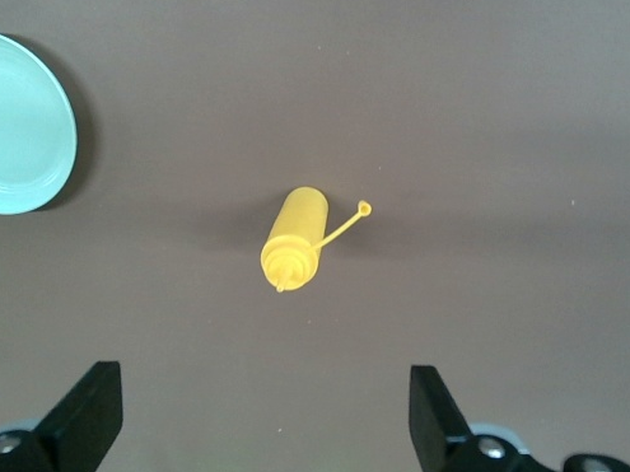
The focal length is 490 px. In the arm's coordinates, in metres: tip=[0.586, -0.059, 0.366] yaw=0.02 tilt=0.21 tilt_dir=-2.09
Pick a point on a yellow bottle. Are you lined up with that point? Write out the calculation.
Yellow bottle: at (292, 251)
Going straight down, the gripper lands at: (326, 152)
Gap right in the picture ≈ -0.020 m
Gap up in the picture ≈ -0.051 m
Picture right, in the arm's axes = (cos(yaw), sin(yaw)) = (cos(0.02), sin(0.02)) = (1.000, 0.020)
Picture up, in the arm's axes = (-sin(yaw), cos(yaw)) = (-0.020, 1.000)
Move = gap right × picture right + gap up × picture up = -0.020 × (1.000, 0.020) + (-0.051) × (-0.020, 1.000) = (-0.019, -0.051) m
Goal = tip + move = (0.586, -0.059) + (-0.019, -0.051) = (0.567, -0.110) m
Length of the move = √((-0.019)² + (-0.051)²) = 0.054 m
Lined up (within 0.02 m)? 0.054 ≥ 0.02, so no
